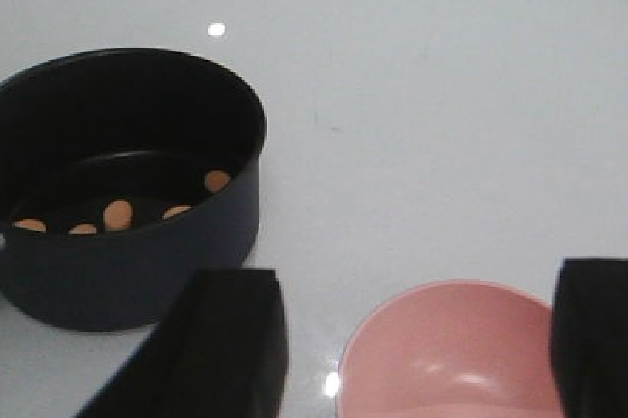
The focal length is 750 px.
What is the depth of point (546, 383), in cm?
38.9
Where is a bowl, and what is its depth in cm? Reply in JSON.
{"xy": [448, 403], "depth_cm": 40.4}
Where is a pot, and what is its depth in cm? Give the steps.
Position in the image: (88, 130)
Edges: (78, 329), (98, 51)
Apparent size = sqrt((98 - 78)^2 + (329 - 51)^2) = 279 px
Real size ≈ 17.3 cm
Distance = focal length * real size / apparent size = 750 * 17.3 / 279 = 46.5 cm
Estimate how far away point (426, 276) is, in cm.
47.6
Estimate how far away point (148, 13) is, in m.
0.69
